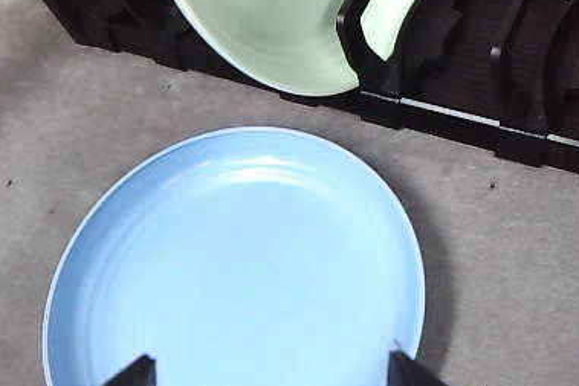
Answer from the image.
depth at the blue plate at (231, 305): 363 mm
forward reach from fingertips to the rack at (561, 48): 263 mm
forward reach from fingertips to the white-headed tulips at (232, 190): No white-headed tulips in view
